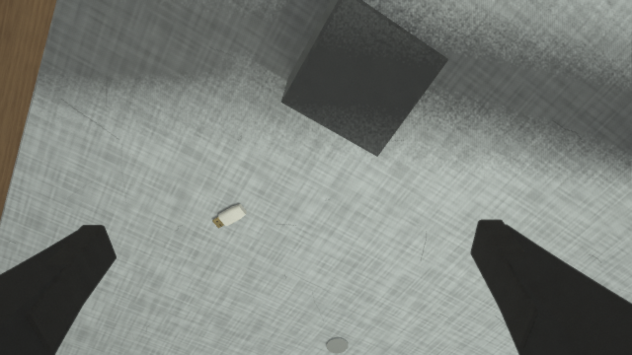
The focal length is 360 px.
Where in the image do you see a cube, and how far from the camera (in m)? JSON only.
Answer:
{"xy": [360, 74], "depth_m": 0.172}

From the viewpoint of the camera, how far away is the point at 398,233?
11.28 inches

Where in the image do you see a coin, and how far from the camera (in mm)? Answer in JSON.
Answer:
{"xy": [337, 345], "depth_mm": 344}

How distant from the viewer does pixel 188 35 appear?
218 mm

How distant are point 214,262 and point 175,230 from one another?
4.2 centimetres

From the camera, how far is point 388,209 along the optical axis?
27.6 cm

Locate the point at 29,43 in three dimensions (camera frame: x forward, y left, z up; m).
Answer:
(1.036, 0.820, 0.382)

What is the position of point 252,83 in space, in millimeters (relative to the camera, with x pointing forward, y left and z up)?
(232, 41, 60)

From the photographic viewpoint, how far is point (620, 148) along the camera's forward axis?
254mm

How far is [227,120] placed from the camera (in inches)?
9.57

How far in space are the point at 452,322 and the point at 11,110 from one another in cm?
137.5

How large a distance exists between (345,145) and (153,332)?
25.4 centimetres

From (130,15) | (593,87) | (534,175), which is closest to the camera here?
(130,15)

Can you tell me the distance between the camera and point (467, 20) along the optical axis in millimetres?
216

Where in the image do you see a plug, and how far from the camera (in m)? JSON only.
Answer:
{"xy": [230, 216], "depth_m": 0.271}

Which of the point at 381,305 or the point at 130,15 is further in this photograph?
the point at 381,305

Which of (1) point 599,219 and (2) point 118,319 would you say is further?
(2) point 118,319

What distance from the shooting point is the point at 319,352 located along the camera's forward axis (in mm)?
351

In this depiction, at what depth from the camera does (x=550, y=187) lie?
0.881 ft

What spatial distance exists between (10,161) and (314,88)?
1444 millimetres
